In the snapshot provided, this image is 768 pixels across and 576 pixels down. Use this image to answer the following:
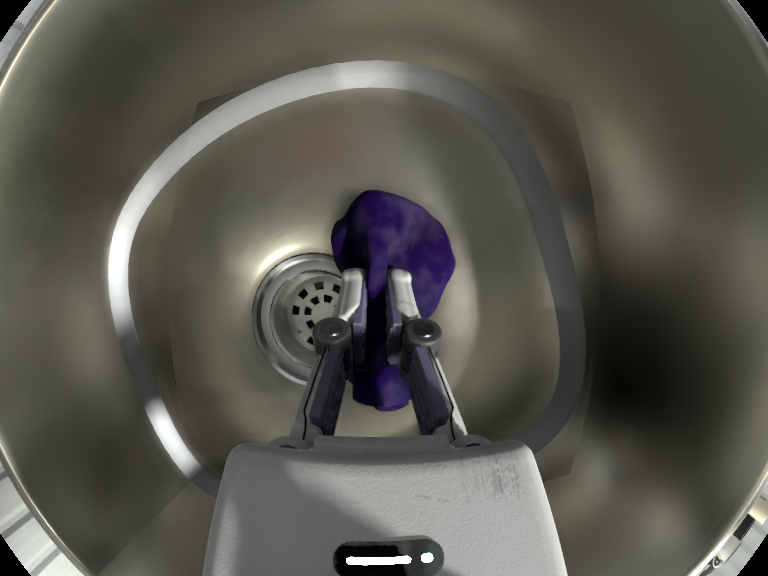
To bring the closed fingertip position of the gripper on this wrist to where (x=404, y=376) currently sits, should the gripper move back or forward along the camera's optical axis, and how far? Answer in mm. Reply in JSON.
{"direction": "back", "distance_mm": 26}

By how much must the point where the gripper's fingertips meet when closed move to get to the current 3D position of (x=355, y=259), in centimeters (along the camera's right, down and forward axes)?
(-1.2, -2.4, 1.3)

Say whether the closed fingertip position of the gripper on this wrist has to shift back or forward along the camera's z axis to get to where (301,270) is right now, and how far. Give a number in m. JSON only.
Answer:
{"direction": "forward", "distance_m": 0.046}

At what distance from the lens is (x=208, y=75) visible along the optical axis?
0.112m

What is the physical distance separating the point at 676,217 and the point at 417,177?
147mm

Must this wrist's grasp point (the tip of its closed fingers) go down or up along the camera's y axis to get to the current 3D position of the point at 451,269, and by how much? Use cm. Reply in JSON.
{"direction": "up", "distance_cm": 1.9}

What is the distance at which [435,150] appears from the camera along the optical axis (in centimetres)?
16.1

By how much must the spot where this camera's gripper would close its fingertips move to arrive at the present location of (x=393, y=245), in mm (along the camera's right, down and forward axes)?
(9, -30, 3)

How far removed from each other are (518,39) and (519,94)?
0.123ft

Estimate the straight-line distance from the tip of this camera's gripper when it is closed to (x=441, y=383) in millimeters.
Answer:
62

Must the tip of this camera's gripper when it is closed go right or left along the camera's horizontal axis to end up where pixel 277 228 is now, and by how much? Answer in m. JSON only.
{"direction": "left", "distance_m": 0.066}

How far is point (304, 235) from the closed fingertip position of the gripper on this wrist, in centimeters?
7.1

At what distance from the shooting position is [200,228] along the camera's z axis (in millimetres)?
168

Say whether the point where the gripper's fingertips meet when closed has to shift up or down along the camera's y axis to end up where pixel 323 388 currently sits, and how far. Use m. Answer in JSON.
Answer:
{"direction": "down", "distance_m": 0.023}

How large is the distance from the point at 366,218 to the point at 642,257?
5.64 inches

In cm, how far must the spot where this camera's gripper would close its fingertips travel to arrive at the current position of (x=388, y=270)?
1.9

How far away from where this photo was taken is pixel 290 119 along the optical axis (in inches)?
6.26

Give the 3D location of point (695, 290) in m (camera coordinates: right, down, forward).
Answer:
(0.134, 0.001, 0.063)

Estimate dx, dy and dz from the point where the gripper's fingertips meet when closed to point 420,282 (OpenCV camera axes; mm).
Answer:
(25, -11, 20)

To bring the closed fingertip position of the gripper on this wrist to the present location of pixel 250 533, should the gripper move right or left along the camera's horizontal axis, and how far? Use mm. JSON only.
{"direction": "left", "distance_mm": 20}
